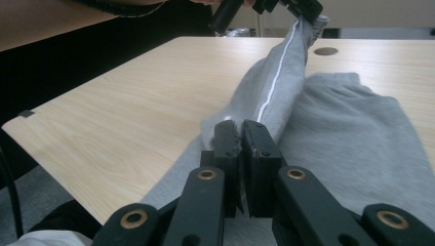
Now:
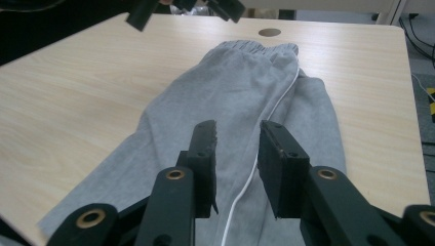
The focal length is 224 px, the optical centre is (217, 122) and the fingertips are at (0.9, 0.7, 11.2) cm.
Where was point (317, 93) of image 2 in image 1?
[393, 113]
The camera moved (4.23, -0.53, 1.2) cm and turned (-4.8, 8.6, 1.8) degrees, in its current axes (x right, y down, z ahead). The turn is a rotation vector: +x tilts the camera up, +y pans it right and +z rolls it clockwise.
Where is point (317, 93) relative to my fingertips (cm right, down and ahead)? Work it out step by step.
Match in image 1: (393, 113)
Lens distortion: small
With the camera's turn undone = (393, 113) rotated by (4.8, -8.6, -1.8) degrees = (344, 91)
Disparity in x = 344 - 317 = 27 px
Pixels from centre = 344 - 217 = 127 px
Depth = (focal length * move right - pixels from centre * move ahead) / disparity = (224 * 4.23 - 127 * 1.2) / 27 = (947.52 - 152.4) / 27 = 795.12 / 27 = 29.4 cm
Right of the camera = (x - centre x) * depth / focal length = (317 - 217) * 29.4 / 224 = 13.1 cm
Down from the camera = (y - centre y) * depth / focal length = (93 - 122) * 29.4 / 224 = -3.8 cm
Offset = (right, down, depth) - fingertips = (13.1, -3.8, 29.4) - (0.9, 0.7, 11.2) = (12.2, -4.5, 18.2) cm
Between the fingers? no
